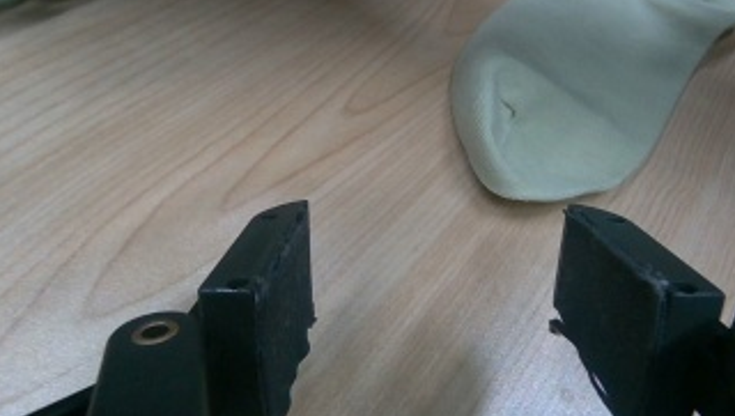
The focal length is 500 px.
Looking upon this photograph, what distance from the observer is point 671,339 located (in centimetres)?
6.7

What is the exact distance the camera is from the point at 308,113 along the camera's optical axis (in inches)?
6.11

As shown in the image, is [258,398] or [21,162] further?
[21,162]

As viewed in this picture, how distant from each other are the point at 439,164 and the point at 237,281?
0.09 meters

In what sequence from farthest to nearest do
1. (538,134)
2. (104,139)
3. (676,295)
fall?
(538,134), (104,139), (676,295)

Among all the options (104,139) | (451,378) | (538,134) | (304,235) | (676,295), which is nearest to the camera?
(676,295)

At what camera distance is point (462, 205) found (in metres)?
0.14

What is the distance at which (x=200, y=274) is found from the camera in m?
0.12

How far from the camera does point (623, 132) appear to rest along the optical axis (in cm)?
16.9

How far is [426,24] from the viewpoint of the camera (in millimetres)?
189

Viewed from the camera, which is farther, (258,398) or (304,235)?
(304,235)

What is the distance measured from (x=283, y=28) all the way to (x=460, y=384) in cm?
13.1

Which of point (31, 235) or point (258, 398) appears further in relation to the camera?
point (31, 235)

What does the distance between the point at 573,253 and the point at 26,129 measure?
0.461 feet

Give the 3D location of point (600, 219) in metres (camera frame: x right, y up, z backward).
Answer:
(0.042, -0.002, -0.088)

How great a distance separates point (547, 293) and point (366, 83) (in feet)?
0.29

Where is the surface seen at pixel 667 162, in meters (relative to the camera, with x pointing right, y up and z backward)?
(0.103, 0.016, -0.167)

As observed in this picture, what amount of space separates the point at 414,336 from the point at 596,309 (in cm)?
4.8

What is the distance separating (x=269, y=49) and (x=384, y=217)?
0.07 meters

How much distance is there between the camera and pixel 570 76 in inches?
7.20

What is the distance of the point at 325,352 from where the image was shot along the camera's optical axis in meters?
0.11

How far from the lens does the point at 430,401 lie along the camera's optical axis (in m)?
0.11

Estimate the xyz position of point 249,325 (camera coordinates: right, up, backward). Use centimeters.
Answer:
(-1.6, -1.6, -6.9)
